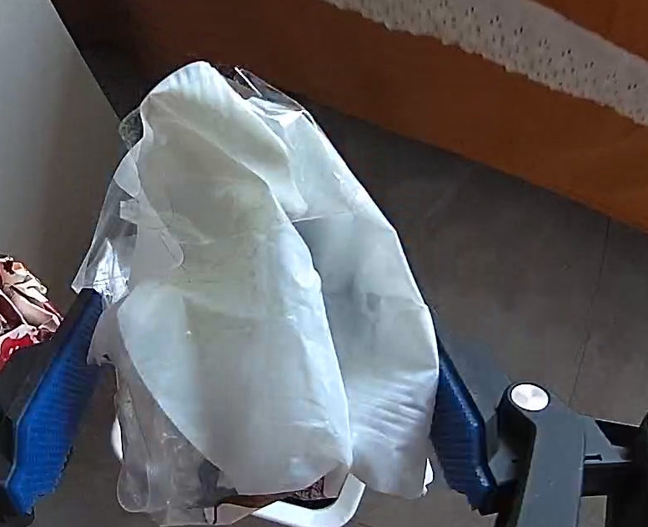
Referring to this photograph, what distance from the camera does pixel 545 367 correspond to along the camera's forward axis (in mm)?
704

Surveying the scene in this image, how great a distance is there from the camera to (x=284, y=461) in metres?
0.081

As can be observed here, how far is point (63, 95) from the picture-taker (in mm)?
398

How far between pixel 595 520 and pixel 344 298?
0.808m

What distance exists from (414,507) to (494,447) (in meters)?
0.657

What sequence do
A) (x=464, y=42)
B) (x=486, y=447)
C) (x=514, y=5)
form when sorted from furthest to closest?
(x=464, y=42), (x=514, y=5), (x=486, y=447)

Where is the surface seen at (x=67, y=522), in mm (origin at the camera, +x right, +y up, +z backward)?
(-346, -394, -608)

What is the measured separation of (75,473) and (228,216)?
70.3 cm

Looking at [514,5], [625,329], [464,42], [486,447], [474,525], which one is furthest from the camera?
[625,329]

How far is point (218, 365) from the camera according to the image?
8.5cm

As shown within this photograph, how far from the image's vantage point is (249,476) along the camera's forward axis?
0.082 m

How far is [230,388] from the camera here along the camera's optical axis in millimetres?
83

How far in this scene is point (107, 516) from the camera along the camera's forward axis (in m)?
0.617

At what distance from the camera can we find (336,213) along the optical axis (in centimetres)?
9.8

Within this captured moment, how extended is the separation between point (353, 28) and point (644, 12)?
0.278 meters

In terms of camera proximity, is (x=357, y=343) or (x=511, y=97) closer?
(x=357, y=343)

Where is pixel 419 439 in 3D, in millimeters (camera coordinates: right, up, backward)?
(18, -33, -91)

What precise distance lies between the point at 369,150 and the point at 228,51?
0.943 feet

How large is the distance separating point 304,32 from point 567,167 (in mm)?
344

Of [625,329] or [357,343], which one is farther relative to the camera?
[625,329]

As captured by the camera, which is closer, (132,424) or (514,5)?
(132,424)

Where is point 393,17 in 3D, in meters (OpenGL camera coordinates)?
(0.068, 0.217, -0.420)

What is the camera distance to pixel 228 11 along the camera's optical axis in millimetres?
483
